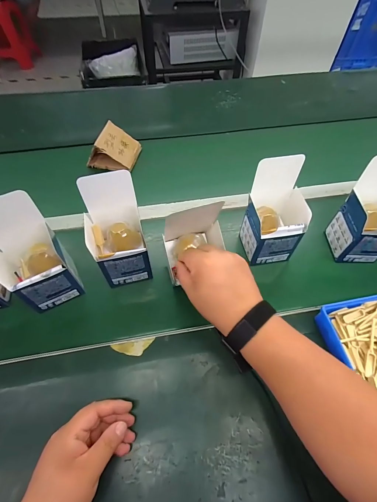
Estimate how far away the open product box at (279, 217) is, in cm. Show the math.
Endpoints: (275, 157), (275, 262)
True size ≈ 18.9 cm
Size in pixels = 262 - 157 = 105 px
Focal length ≈ 260 px
Distance = focal length × true size / size in pixels = 260 × 18.9 / 105 = 46.8 cm
